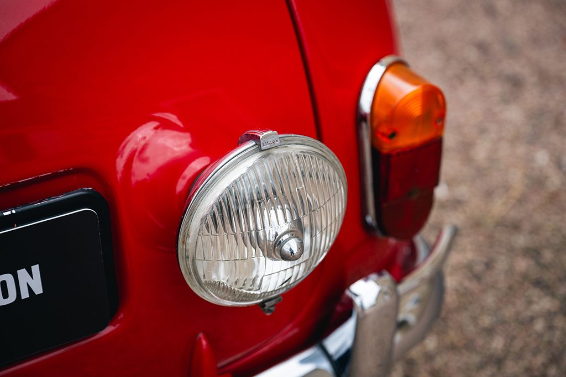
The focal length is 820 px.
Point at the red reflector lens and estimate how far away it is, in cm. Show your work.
Pixel: (406, 188)
Endpoints: (392, 234), (419, 146)
Size in pixels = sqrt((419 - 392)^2 + (234 - 146)^2) = 92 px
Physical size: about 8.3 cm
Depth = focal length * physical size / size in pixels = 820 * 8.3 / 92 = 74.0 cm
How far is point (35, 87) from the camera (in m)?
0.57
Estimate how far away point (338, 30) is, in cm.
68.2
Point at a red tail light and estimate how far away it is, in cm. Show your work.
Pixel: (399, 148)
Endpoints: (398, 236), (399, 60)
Size in pixels = sqrt((399 - 398)^2 + (236 - 60)^2) = 176 px
Physical size: about 15.2 cm
Depth = focal length * physical size / size in pixels = 820 * 15.2 / 176 = 70.8 cm
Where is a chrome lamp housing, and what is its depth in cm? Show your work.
Pixel: (262, 218)
Endpoints: (197, 292), (323, 145)
Size in pixels = sqrt((323 - 197)^2 + (292 - 145)^2) = 194 px
Physical size: about 14.1 cm
Depth = focal length * physical size / size in pixels = 820 * 14.1 / 194 = 59.6 cm
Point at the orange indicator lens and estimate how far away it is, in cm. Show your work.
Pixel: (405, 110)
Endpoints: (398, 149), (411, 71)
Size in pixels = sqrt((411 - 398)^2 + (149 - 71)^2) = 79 px
Physical size: about 6.7 cm
Depth = focal length * physical size / size in pixels = 820 * 6.7 / 79 = 69.5 cm
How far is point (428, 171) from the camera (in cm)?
73.5
